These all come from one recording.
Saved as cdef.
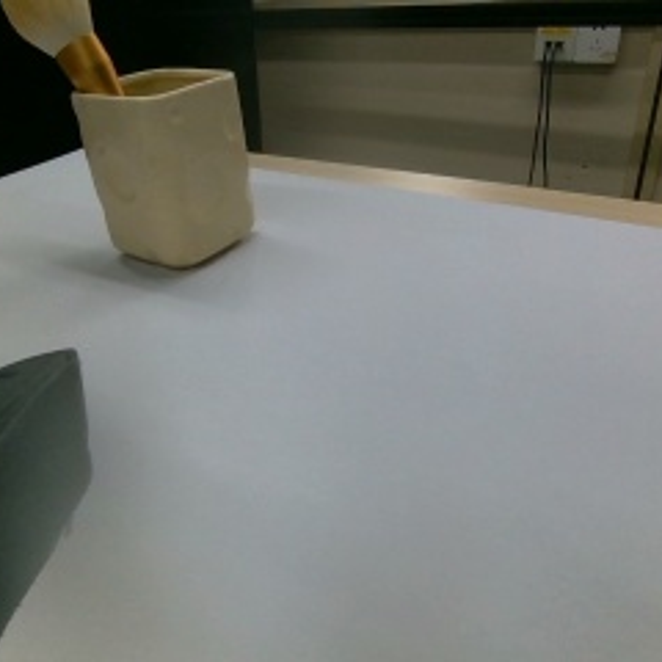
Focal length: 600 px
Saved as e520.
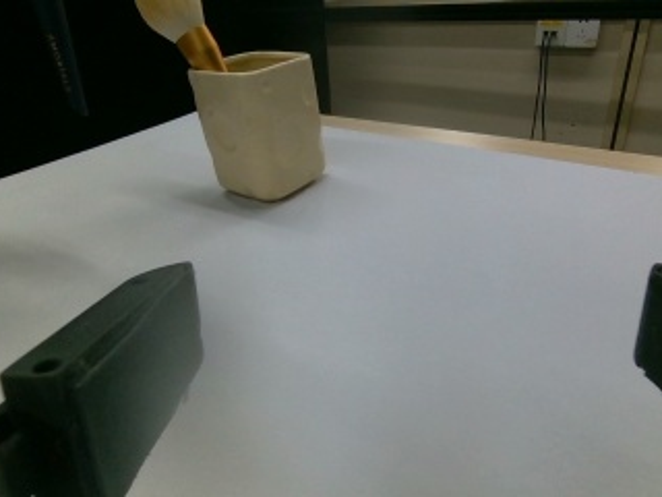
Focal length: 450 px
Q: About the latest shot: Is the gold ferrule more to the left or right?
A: left
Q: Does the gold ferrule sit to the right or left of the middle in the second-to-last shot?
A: left
